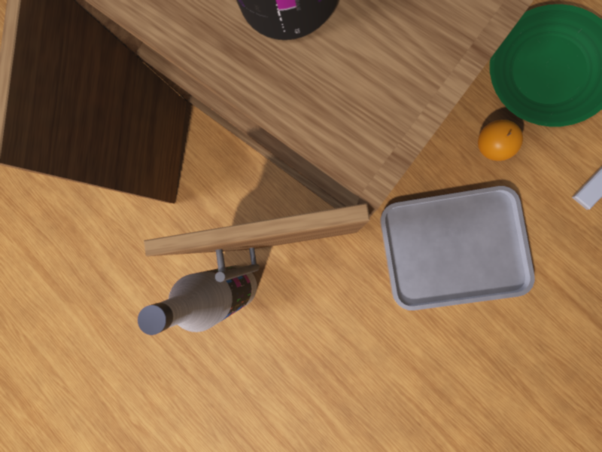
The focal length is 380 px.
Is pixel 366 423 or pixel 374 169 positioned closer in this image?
pixel 374 169

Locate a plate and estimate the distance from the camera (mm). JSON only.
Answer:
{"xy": [551, 66], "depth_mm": 635}

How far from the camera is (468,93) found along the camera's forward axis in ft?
2.142

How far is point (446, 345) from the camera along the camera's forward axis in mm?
638

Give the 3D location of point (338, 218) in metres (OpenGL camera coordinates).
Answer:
(0.030, 0.006, -0.307)

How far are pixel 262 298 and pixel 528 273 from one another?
0.441 meters

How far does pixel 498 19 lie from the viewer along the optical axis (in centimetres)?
29.9

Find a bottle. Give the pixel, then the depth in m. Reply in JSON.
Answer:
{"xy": [199, 302], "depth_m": 0.458}

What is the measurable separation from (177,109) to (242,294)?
1.140ft

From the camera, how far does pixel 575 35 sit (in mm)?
630

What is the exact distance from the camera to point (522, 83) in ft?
2.098

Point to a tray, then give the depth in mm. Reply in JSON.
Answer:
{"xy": [457, 248], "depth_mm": 640}

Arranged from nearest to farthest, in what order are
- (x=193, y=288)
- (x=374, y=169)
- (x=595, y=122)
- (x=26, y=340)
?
1. (x=374, y=169)
2. (x=193, y=288)
3. (x=595, y=122)
4. (x=26, y=340)

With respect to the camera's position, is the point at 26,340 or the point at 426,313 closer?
the point at 426,313

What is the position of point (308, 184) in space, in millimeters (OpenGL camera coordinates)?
(14, 71, -659)

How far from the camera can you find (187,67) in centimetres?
32.8

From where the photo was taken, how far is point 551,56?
2.087 feet

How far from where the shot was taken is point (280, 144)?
0.492 metres

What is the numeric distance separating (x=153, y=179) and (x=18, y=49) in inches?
10.94

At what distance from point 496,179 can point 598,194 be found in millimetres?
153
